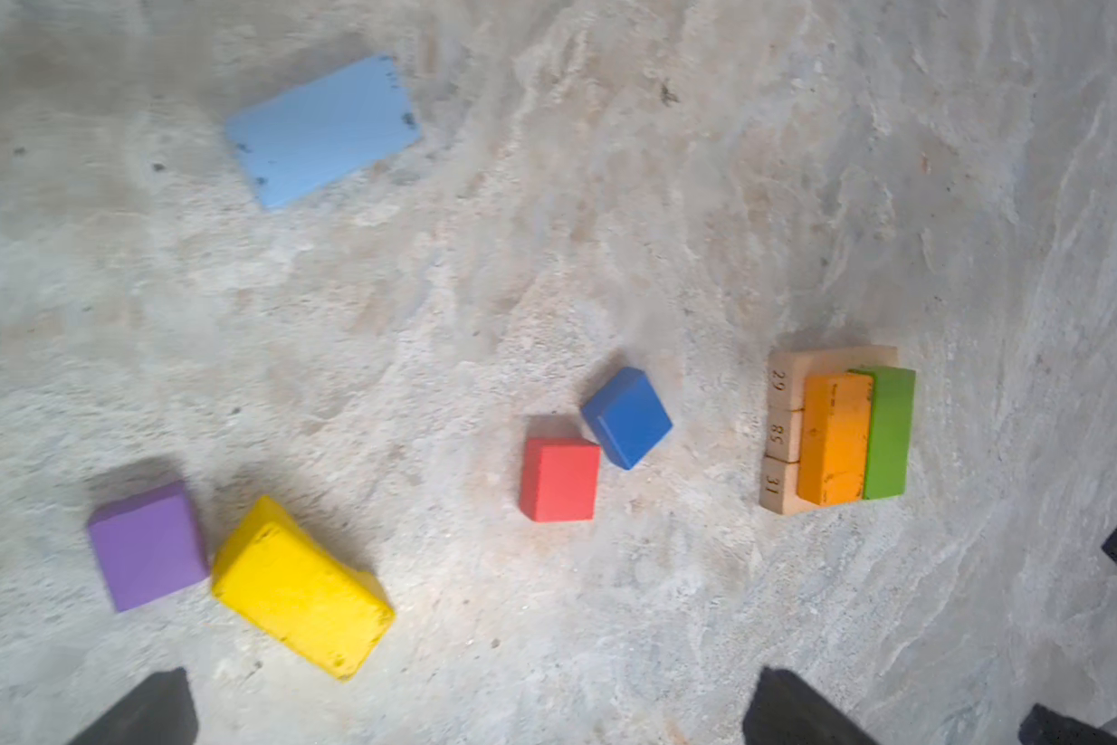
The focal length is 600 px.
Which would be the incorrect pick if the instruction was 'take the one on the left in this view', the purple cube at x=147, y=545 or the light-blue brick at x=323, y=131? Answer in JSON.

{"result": "the light-blue brick"}

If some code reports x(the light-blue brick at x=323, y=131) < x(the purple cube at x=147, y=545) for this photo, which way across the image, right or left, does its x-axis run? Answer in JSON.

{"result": "left"}

